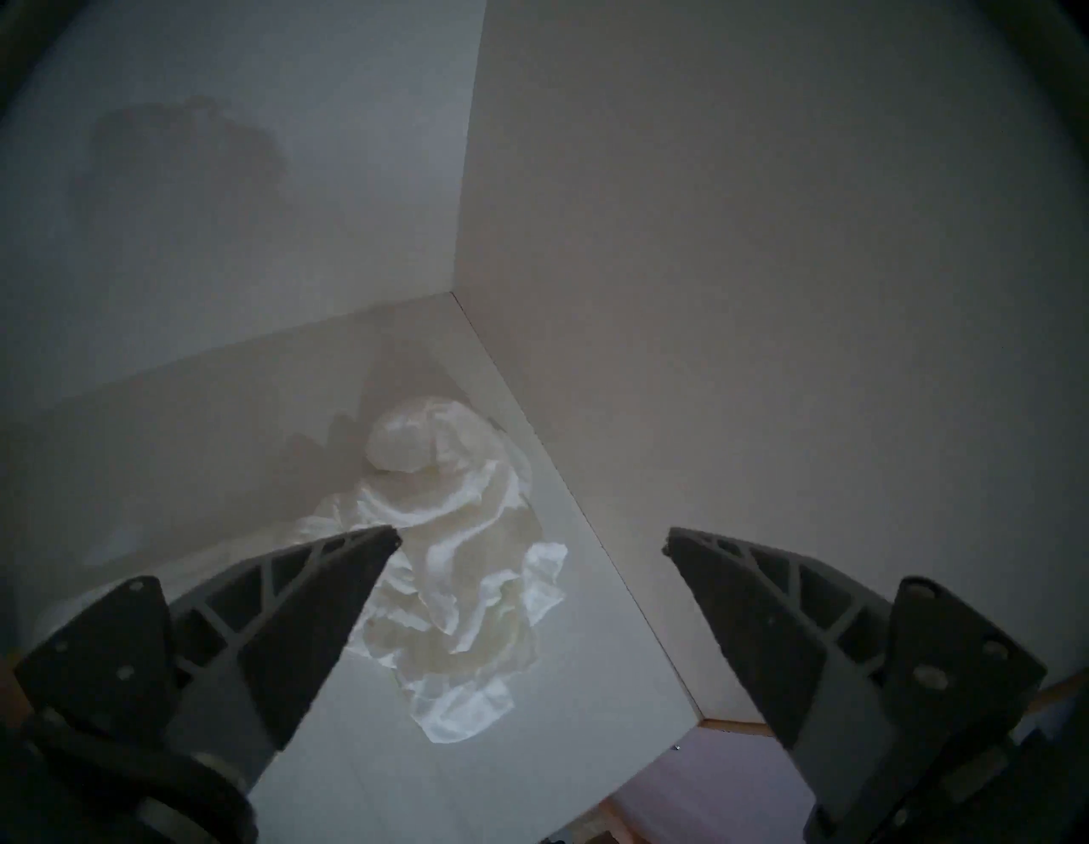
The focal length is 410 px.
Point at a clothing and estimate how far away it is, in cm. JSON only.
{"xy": [453, 559], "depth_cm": 29.7}
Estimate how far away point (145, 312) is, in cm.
31.6
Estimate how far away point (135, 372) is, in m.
0.354
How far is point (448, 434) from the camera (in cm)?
32.5
